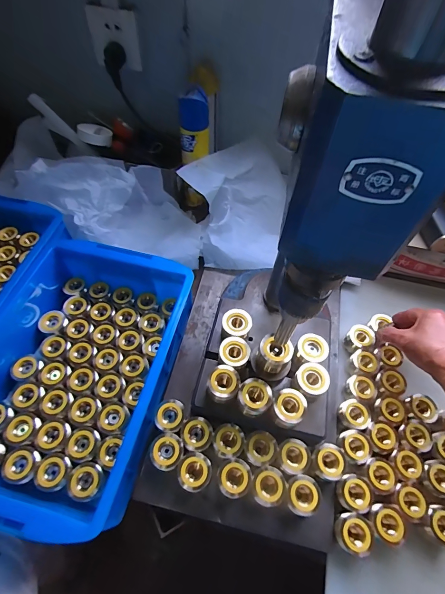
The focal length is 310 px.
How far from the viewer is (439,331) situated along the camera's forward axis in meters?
0.40

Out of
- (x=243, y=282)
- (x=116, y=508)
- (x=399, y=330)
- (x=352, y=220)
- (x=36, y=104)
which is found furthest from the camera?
(x=36, y=104)

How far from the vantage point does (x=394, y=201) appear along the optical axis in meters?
0.14

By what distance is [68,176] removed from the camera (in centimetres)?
56.2

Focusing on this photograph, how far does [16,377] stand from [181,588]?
580 mm

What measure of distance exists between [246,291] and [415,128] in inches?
15.29

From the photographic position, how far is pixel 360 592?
14.30 inches

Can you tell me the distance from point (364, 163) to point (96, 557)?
0.81 m

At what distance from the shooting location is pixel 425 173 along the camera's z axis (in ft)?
0.42

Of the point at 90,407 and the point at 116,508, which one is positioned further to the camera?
the point at 90,407

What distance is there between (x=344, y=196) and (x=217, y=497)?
0.39m

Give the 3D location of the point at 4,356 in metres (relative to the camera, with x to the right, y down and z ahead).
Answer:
(-0.306, 0.084, 0.442)

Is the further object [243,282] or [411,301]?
[411,301]

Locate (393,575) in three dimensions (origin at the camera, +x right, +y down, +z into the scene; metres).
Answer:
(0.204, 0.330, 0.374)

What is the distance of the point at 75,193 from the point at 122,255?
0.20 meters

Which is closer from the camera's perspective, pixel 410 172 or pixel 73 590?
pixel 410 172

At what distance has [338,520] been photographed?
1.242 ft

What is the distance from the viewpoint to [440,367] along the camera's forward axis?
368mm

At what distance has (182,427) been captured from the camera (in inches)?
15.87

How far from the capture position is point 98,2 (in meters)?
0.50

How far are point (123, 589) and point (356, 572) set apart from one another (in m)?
0.50

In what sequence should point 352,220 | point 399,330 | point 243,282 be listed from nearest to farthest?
point 352,220
point 399,330
point 243,282

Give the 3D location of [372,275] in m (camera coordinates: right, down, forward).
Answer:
(0.089, -0.013, 0.187)
